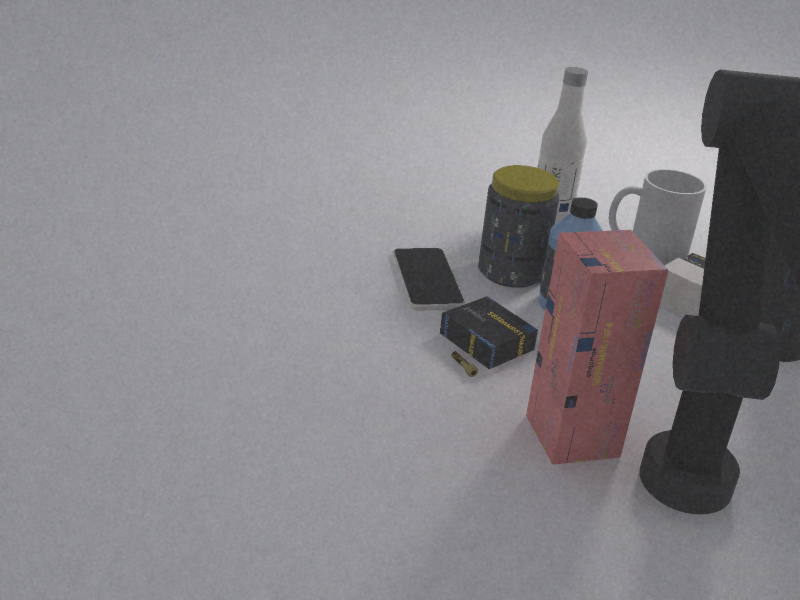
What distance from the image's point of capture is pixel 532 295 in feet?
3.785

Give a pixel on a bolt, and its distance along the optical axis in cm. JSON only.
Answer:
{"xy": [465, 364], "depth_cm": 99.9}

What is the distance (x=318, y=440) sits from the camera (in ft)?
2.918

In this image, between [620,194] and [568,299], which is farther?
[620,194]

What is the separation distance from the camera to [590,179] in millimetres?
1480

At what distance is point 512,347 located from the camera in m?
1.018

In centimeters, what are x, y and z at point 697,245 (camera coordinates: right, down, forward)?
(42.2, -7.7, 130.6)

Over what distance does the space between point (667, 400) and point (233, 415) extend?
1.500 feet

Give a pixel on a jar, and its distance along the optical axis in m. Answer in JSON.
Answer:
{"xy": [518, 225], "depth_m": 1.116}

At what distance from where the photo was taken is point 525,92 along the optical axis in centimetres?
182.9

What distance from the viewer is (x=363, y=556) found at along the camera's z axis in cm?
76.8

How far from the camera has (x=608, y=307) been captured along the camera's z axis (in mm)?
796

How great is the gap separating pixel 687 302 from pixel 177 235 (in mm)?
659

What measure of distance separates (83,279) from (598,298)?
63.9 centimetres

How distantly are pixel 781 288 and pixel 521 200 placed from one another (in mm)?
308

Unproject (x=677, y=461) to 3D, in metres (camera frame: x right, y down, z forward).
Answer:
(0.253, 0.147, 0.838)

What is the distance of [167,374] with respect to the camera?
3.154ft

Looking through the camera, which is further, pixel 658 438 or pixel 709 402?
pixel 658 438

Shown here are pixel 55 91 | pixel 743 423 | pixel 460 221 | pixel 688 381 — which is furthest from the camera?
pixel 55 91
